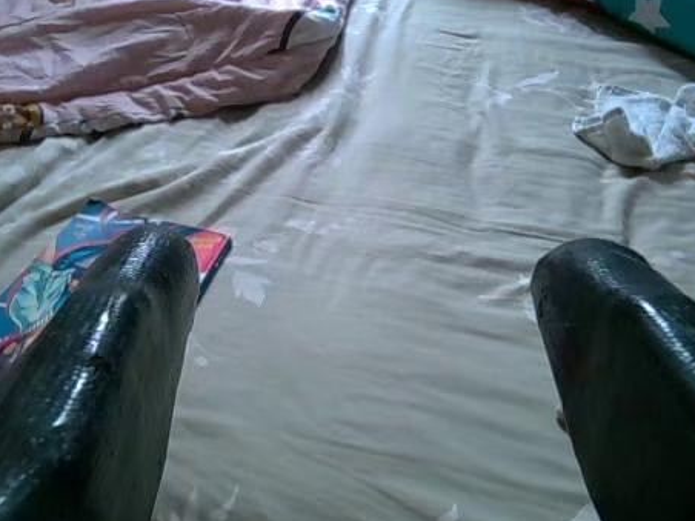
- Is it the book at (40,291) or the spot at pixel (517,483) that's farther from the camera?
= book at (40,291)
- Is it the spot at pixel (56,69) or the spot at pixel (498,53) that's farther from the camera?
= spot at pixel (498,53)
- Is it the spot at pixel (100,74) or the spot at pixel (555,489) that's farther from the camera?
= spot at pixel (100,74)
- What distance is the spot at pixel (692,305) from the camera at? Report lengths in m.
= 0.075
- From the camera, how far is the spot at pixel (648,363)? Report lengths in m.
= 0.072
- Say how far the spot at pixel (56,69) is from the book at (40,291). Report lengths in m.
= 0.334
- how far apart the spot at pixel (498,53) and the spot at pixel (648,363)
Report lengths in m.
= 0.860
